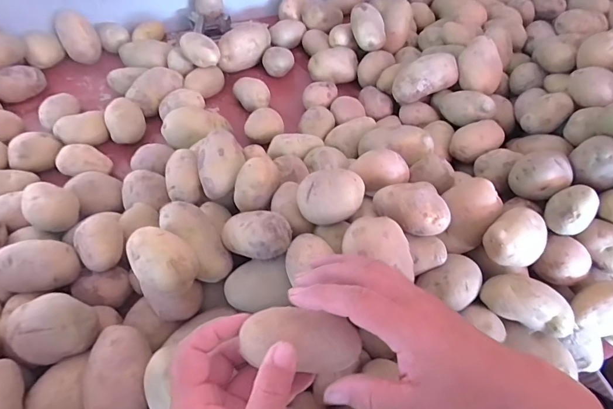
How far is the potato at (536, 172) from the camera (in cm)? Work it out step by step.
Edge pixels: (508, 176), (573, 176)
Physical size ≈ 7.4 cm
Apparent size = 573 − 508 = 65 px
Focal length ≈ 390 px
Depth = focal length × physical size ÷ apparent size = 390 × 7.4 ÷ 65 = 44.4 cm
